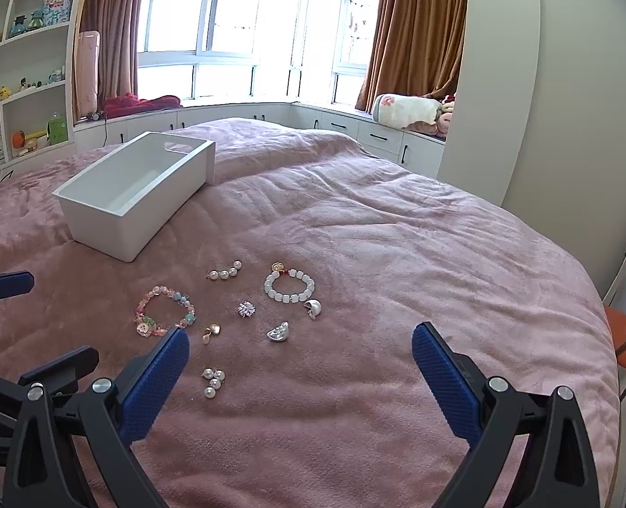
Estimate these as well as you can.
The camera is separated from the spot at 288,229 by 474 mm.
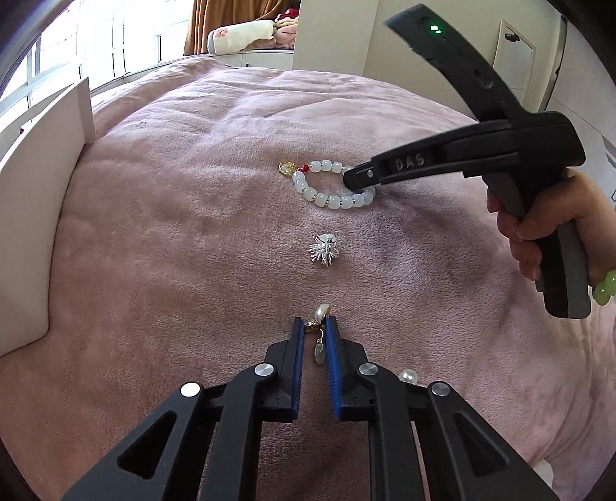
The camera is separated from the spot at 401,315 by 132 mm.
